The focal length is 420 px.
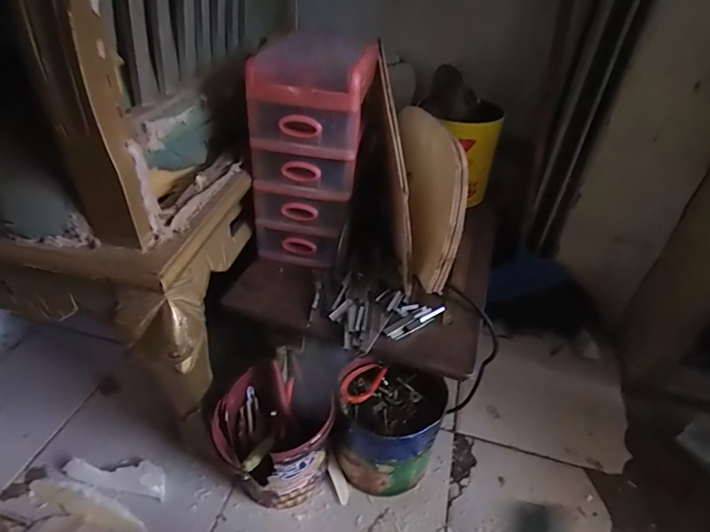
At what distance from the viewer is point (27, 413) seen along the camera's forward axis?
2.177 ft

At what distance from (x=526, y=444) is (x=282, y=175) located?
565 mm

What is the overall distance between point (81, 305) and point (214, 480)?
31.4cm

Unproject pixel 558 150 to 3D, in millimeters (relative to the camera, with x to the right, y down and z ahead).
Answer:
(344, -195, 715)

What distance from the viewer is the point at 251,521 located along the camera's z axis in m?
0.562

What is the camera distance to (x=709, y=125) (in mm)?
654

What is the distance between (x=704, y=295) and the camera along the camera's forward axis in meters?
0.658

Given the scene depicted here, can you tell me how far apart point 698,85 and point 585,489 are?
62.4 centimetres

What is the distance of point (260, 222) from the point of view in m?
0.582

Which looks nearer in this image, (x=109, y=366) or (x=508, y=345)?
(x=109, y=366)

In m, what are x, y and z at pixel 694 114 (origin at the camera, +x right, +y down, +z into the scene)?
(0.522, -0.233, 0.652)

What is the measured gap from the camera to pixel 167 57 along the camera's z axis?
55.7cm

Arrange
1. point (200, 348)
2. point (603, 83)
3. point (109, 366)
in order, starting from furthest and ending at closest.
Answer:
point (109, 366) → point (603, 83) → point (200, 348)

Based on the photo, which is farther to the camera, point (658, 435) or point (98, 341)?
point (98, 341)

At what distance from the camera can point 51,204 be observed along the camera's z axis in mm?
386

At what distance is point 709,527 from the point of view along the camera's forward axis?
0.638m

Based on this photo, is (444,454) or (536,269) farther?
(536,269)

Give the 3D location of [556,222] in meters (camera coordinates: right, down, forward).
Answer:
(0.369, -0.080, 0.777)

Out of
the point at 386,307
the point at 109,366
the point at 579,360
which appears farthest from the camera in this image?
the point at 579,360

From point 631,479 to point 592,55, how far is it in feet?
2.096

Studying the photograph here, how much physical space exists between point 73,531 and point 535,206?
2.775ft

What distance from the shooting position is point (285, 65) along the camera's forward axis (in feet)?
1.644

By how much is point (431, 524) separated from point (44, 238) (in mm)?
575
